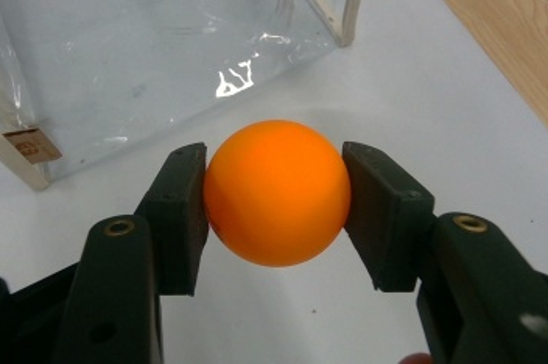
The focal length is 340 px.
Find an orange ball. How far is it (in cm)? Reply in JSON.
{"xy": [276, 178], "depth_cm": 9.0}
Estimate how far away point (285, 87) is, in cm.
24.7
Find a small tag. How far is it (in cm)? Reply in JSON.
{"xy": [28, 140], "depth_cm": 18.4}
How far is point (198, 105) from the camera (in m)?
0.242
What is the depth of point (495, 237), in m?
0.069
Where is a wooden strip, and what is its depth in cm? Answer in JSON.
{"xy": [517, 25], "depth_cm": 28.4}
